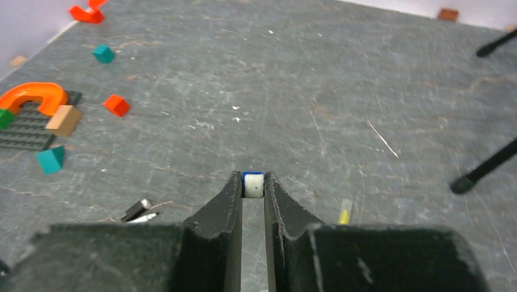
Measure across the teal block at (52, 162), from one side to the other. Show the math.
True size ≈ 3.7 cm
Opposite edges: (49, 149), (55, 171)
Size in the image = √((55 − 49)² + (171 − 149)²) = 23 px
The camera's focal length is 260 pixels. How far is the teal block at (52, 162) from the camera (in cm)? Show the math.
Depth = focal length × true size / size in the image = 260 × 3.7 / 23 = 41.8 cm
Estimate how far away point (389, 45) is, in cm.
47.6
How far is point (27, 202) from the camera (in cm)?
38.7
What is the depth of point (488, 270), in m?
0.283
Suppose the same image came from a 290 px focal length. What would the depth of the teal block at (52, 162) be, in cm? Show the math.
Depth = focal length × true size / size in the image = 290 × 3.7 / 23 = 46.7 cm
